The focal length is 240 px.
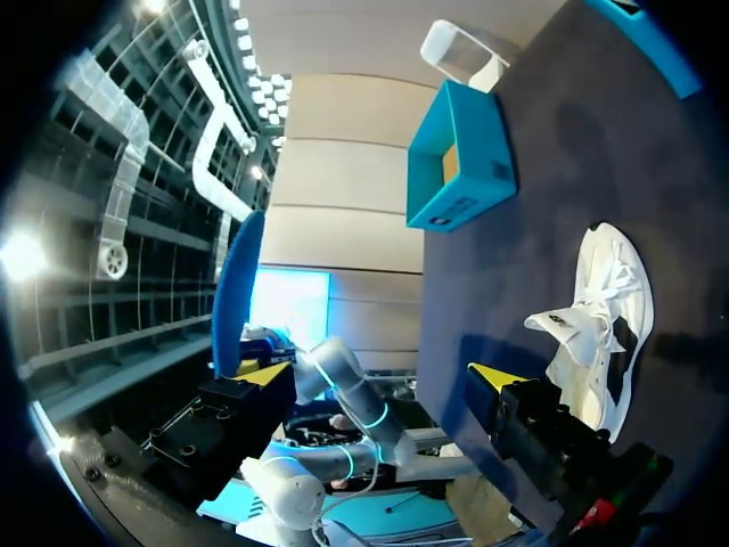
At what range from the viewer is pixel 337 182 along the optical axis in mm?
2212

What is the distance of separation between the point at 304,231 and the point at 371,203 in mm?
705

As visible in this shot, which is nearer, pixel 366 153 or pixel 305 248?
pixel 305 248

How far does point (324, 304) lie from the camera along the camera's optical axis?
1.830m

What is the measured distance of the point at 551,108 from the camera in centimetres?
26.7

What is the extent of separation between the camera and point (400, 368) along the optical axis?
83.87 inches

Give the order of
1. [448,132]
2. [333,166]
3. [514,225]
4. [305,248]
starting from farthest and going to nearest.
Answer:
[333,166], [305,248], [448,132], [514,225]

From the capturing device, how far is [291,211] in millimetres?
2103

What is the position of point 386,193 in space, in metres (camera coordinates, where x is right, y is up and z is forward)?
(0.060, 0.869, 2.287)

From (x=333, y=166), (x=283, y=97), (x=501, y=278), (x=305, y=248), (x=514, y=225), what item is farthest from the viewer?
(x=283, y=97)

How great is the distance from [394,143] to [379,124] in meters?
0.266

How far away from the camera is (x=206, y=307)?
490.0cm

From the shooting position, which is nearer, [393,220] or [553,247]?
[553,247]

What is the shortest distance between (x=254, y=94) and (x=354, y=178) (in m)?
4.695

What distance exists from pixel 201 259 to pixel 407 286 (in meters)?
5.154

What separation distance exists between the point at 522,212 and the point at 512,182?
66mm

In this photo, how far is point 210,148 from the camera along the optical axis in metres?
3.317

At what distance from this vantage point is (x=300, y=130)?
209.5 centimetres

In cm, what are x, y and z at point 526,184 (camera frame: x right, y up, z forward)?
(28.7, 18.9, 38.1)

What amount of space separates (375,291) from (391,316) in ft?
0.861

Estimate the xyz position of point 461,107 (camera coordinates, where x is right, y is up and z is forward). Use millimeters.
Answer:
(178, 377, 404)

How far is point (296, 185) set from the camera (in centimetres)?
214.6

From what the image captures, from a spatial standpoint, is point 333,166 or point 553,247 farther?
point 333,166
